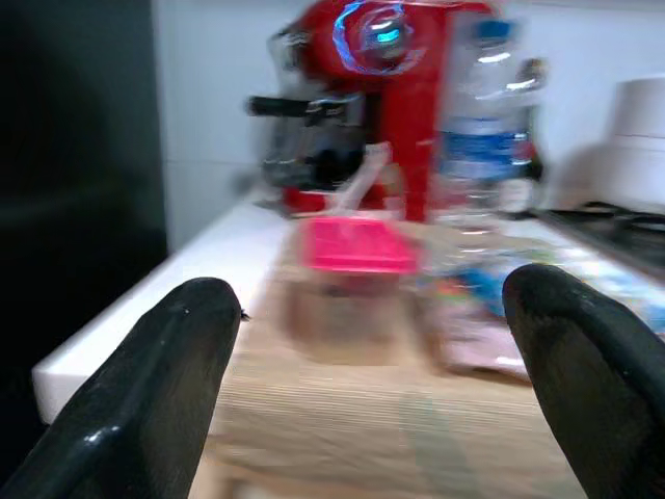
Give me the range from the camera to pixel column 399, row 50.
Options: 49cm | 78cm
49cm
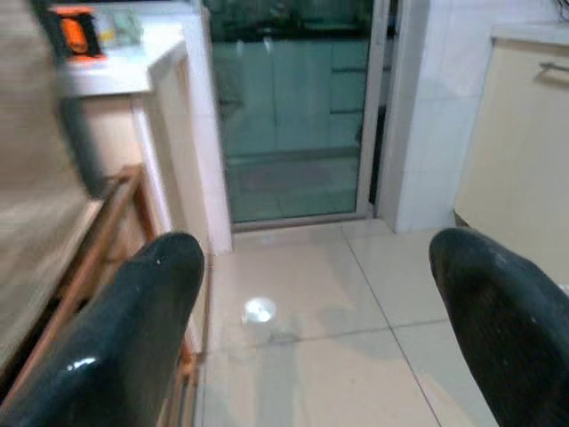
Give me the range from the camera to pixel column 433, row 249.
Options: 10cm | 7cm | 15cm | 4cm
10cm
